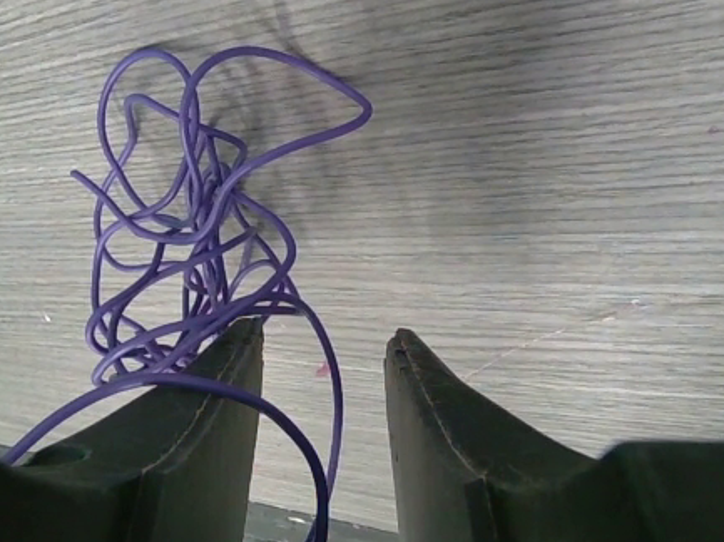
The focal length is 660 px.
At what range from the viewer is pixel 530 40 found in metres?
0.121

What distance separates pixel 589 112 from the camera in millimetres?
127

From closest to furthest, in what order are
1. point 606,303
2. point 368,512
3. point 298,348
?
point 606,303 → point 298,348 → point 368,512

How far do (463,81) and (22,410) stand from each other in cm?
31.9

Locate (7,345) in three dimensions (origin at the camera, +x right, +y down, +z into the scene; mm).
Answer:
(-164, 34, 295)

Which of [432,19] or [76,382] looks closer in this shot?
[432,19]

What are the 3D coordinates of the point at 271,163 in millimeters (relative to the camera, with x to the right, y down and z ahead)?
(-23, -27, 163)

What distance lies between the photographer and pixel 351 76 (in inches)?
5.45

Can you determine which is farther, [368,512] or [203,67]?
[368,512]

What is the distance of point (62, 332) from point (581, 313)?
206 millimetres

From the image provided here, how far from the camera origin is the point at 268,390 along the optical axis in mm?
242

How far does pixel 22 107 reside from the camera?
179mm

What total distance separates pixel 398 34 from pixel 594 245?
0.064 m

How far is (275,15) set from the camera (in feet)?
0.441

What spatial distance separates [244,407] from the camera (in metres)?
0.120

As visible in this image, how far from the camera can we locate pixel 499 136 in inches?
5.40

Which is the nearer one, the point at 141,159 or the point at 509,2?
the point at 509,2

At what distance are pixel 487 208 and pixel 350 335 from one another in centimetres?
6.9

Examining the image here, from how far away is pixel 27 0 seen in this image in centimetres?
15.2

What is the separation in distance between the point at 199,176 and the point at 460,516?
0.393ft

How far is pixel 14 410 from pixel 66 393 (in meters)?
0.066

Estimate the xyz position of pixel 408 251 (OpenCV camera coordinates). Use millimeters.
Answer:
(12, -5, 169)

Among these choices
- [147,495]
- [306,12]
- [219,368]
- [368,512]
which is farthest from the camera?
[368,512]
